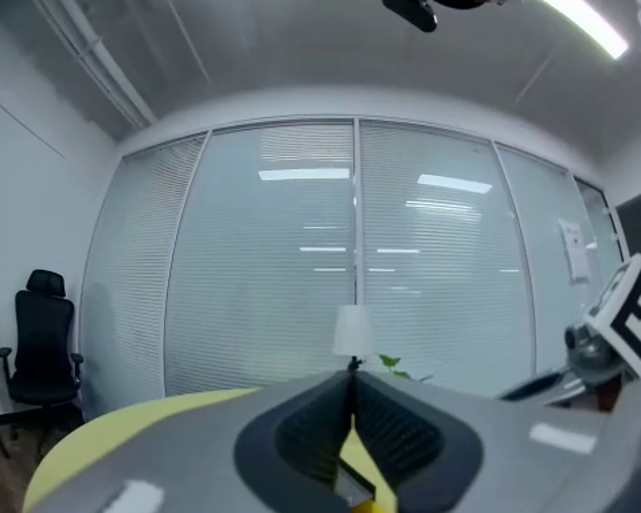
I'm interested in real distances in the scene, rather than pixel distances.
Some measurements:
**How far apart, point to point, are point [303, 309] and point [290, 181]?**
About 0.727 m.

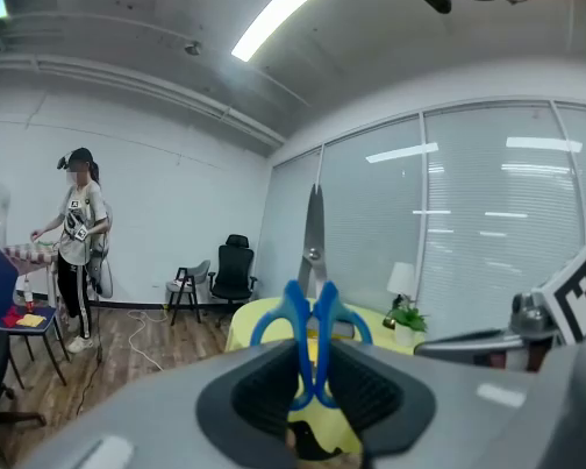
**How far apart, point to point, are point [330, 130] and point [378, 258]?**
About 1.578 m.

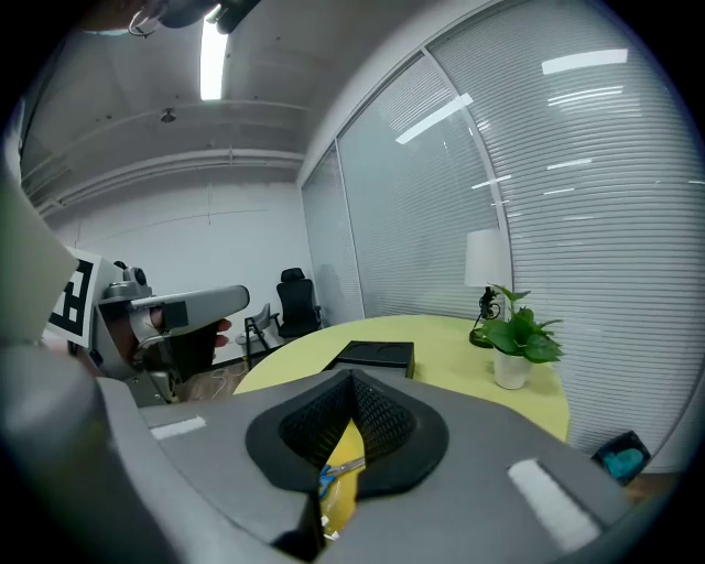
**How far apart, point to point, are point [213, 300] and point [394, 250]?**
About 1.051 m.

